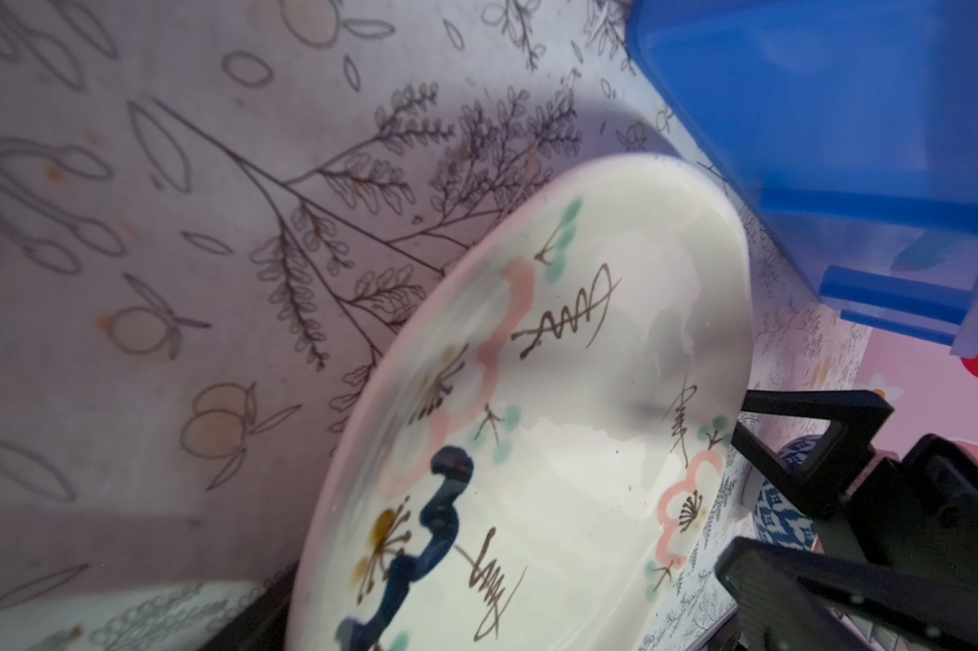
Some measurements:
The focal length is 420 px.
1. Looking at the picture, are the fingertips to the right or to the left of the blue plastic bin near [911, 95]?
Left.
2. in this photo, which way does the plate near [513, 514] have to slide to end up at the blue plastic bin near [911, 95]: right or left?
Right.
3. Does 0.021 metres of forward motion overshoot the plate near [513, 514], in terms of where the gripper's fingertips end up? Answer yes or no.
No.
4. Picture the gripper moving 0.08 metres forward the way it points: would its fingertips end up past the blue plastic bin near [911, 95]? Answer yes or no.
Yes.
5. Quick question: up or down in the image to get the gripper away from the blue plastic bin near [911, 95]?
Down.
